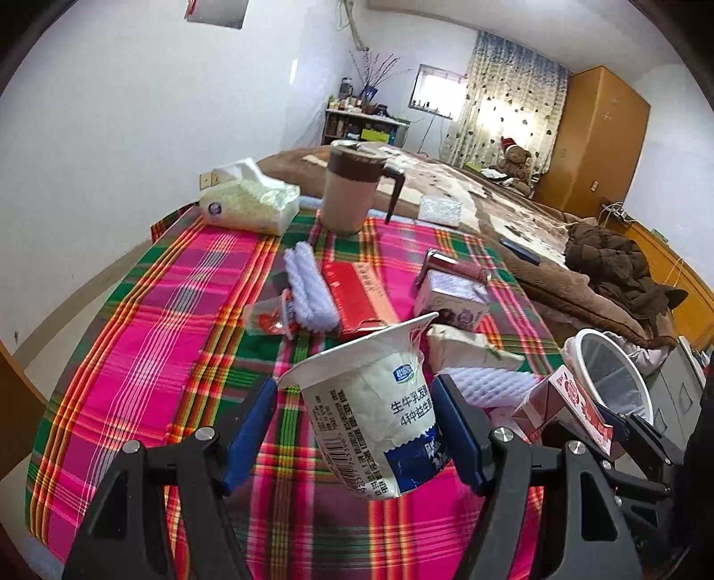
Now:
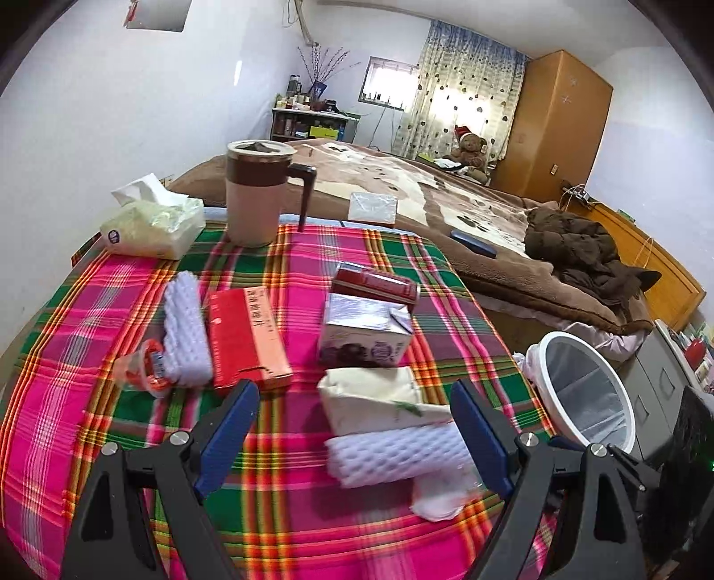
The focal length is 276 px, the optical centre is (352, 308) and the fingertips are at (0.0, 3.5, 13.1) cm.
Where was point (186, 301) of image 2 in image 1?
[311, 265]
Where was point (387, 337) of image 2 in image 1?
[472, 305]
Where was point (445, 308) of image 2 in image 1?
[503, 297]
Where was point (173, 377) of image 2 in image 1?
[305, 323]
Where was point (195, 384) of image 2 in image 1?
[320, 331]
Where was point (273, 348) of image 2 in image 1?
[386, 308]
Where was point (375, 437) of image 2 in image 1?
[473, 369]
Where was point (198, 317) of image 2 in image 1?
[321, 279]
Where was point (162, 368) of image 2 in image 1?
[294, 315]
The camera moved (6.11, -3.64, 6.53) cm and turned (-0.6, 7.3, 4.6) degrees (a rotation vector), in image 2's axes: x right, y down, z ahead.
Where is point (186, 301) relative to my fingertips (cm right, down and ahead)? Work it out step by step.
In image 1: (311, 265)
Lens distortion: too large to triangulate
Depth by eye ≈ 20.7 cm
Right of the camera ≈ -14.4 cm
Down from the camera ≈ -0.6 cm
From the fingertips = (right, down, depth) − fingertips = (-14.4, -0.6, 20.7) − (0.0, 3.5, 13.1) = (-14.4, -4.1, 7.6) cm
Between the fingers? no
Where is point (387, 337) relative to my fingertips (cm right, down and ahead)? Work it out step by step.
In image 1: (472, 305)
Lens distortion: too large to triangulate
Depth by eye ≈ 21.5 cm
Right of the camera = (x − centre x) × depth ÷ focal length = (387 − 352) × 21.5 ÷ 276 = 2.7 cm
Down from the camera = (y − centre y) × depth ÷ focal length = (337 − 308) × 21.5 ÷ 276 = 2.3 cm
From the fingertips = (right, down, depth) − fingertips = (2.7, 2.3, 21.5) − (0.0, 3.5, 13.1) = (2.7, -1.2, 8.4) cm
Between the fingers? no
